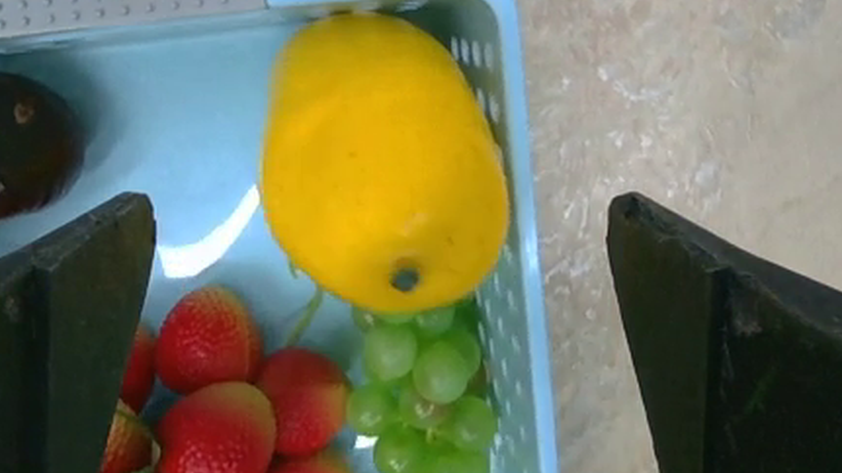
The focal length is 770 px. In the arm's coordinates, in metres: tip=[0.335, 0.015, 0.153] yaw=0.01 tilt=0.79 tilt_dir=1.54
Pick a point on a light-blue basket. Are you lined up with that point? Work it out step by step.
Light-blue basket: at (163, 59)
Going straight down, the gripper lands at: (376, 188)
Gap right in the picture ≈ -0.073 m
Gap up in the picture ≈ 0.029 m
Picture right, in the arm's axes = (cos(yaw), sin(yaw)) = (cos(0.01), sin(0.01)) = (1.000, 0.010)
Picture up, in the arm's axes = (-sin(yaw), cos(yaw)) = (-0.010, 1.000)
Move = gap right × picture right + gap up × picture up = -0.073 × (1.000, 0.010) + 0.029 × (-0.010, 1.000) = (-0.073, 0.028) m
Goal = tip + move = (0.335, 0.015) + (-0.073, 0.028) = (0.262, 0.043) m
Length of the move = √((-0.073)² + 0.028²) = 0.078 m
Lined up (within 0.02 m)? 0.078 ≥ 0.02, so no
